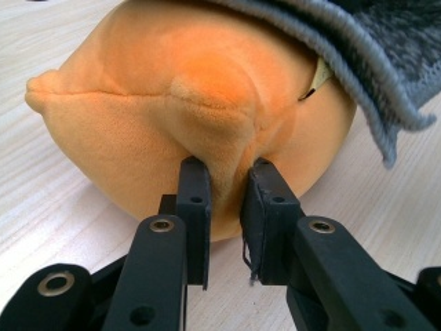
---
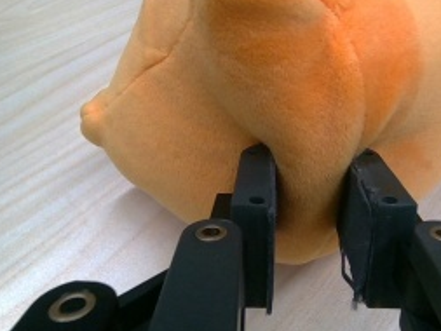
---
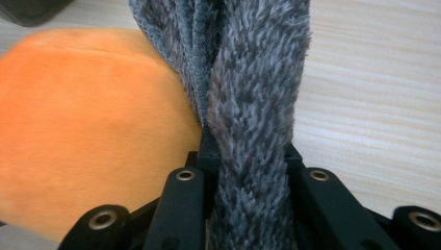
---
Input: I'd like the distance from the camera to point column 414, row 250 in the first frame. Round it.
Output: Around 0.17 meters
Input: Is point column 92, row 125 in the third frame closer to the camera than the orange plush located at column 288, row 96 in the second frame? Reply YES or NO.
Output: NO
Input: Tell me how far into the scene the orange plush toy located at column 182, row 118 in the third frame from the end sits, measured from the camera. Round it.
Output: Around 0.08 meters
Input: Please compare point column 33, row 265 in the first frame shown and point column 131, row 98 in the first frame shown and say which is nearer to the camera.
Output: Point column 131, row 98 in the first frame shown
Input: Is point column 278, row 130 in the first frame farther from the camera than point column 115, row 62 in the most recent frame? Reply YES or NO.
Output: NO
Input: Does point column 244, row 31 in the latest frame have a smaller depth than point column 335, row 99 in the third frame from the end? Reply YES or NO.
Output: YES
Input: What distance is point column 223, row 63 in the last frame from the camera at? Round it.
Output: Around 0.08 meters
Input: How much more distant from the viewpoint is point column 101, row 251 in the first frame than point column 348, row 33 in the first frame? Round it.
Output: Around 0.05 meters
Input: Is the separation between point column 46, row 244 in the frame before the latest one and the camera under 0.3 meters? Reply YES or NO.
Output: YES
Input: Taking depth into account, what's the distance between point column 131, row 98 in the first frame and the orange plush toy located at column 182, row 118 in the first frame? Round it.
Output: Around 0.02 meters
